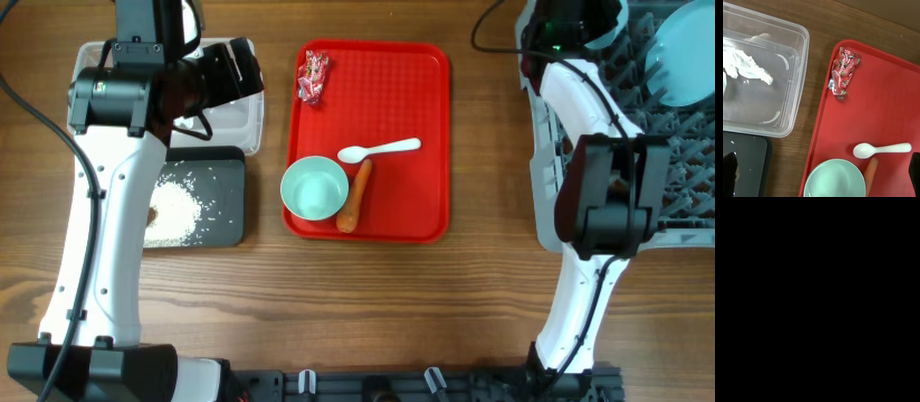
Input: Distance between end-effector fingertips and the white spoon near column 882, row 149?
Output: approximately 34.1 centimeters
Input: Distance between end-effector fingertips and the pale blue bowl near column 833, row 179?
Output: approximately 29.0 centimeters
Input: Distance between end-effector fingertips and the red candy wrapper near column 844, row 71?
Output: approximately 32.4 centimeters
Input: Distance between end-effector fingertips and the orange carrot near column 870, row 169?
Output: approximately 31.9 centimeters
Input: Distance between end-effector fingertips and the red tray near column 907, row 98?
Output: approximately 42.1 centimeters
